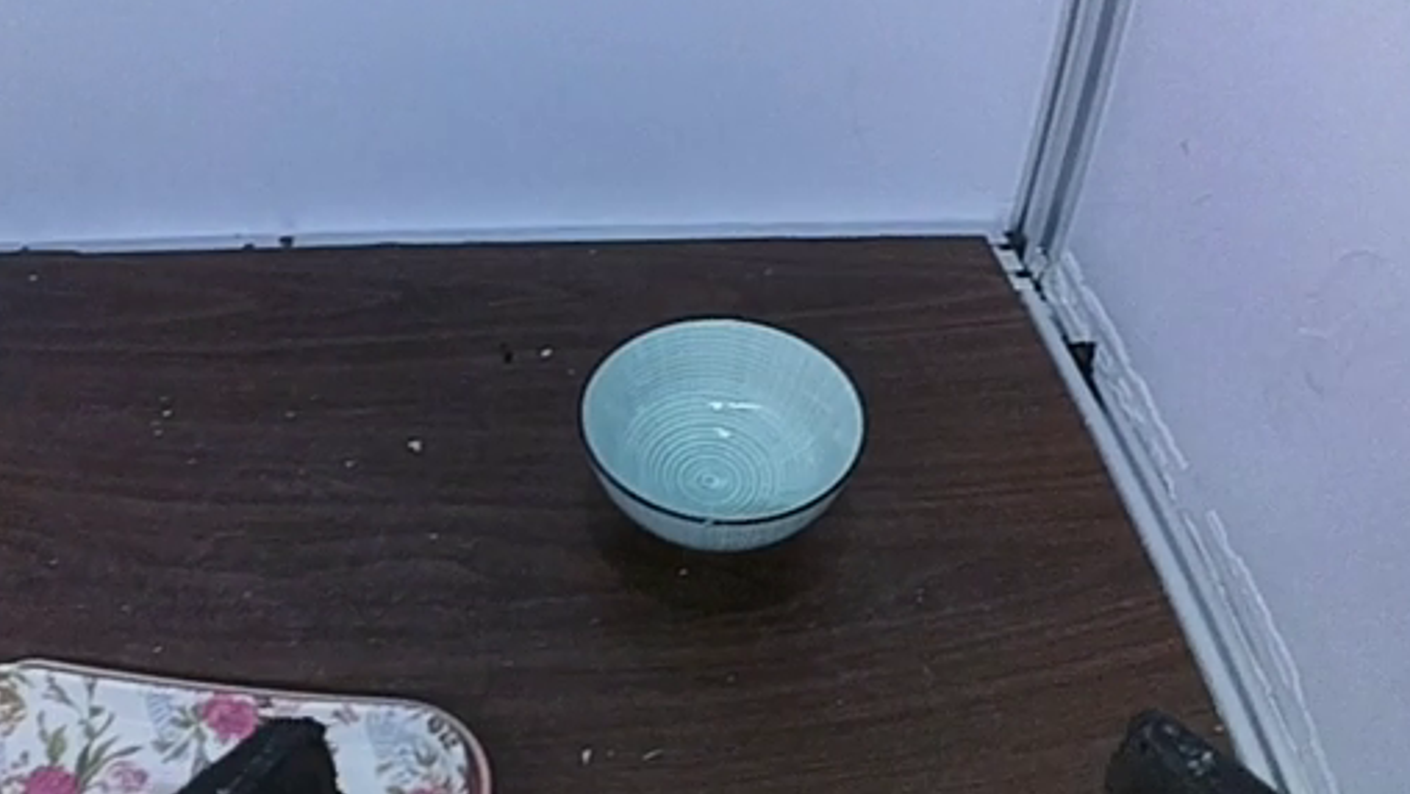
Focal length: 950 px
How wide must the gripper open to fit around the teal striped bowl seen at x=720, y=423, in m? Probably around 0.108 m.
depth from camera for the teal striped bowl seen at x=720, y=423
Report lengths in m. Approximately 0.404 m.
